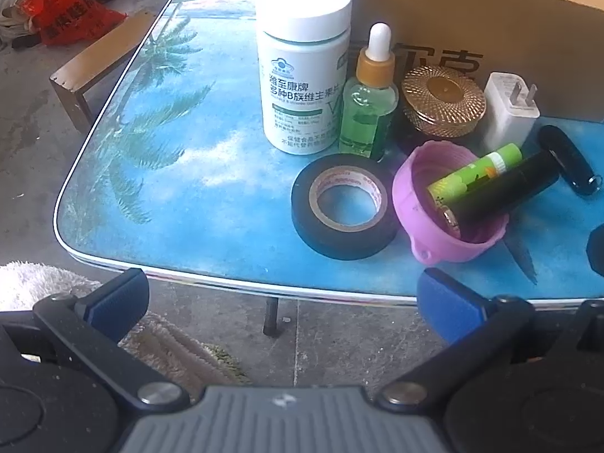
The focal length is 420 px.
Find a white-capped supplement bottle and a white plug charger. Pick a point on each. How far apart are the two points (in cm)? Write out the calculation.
White-capped supplement bottle: pixel (303, 68), depth ≈ 22.0 cm
White plug charger: pixel (510, 113), depth ≈ 23.8 cm
Difference across the image ≈ 13.7 cm
Depth difference = 23.8 - 22.0 = 1.8 cm
Distance = sqrt(difference across the image^2 + depth difference^2) = sqrt(13.7^2 + 1.8^2) = 13.8 cm
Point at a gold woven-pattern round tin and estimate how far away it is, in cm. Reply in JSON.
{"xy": [443, 100], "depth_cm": 24.7}
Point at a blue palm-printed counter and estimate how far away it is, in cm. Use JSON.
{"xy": [190, 207], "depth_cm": 25.9}
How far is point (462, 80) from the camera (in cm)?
25.9
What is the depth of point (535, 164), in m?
0.217
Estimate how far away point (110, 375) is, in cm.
6.3
